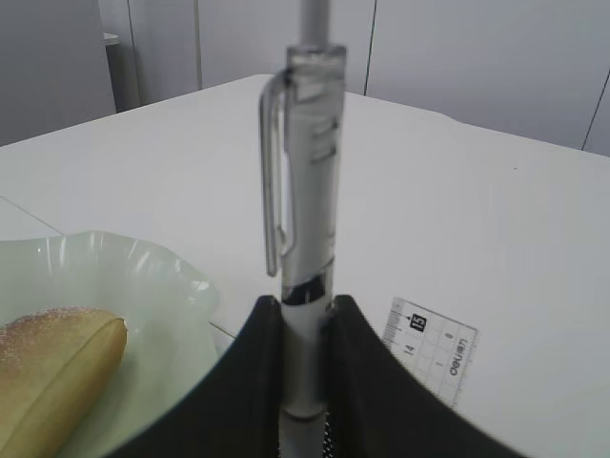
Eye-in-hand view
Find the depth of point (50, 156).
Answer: 63.3 centimetres
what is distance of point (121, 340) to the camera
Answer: 29.9 centimetres
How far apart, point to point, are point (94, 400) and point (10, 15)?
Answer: 117.0 centimetres
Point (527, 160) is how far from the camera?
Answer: 67.1 centimetres
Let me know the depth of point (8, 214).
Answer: 49.9 centimetres
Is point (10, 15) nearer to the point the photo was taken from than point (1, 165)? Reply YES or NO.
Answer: NO
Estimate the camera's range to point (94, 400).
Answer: 27.6 centimetres
